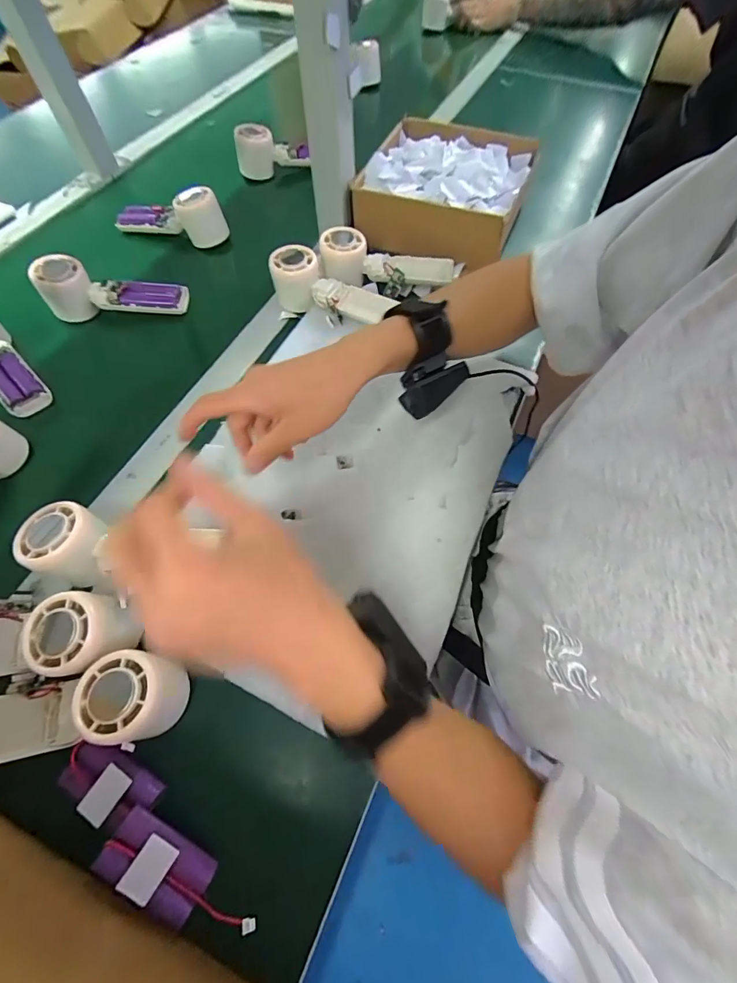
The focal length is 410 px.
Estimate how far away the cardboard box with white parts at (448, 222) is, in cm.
55.4
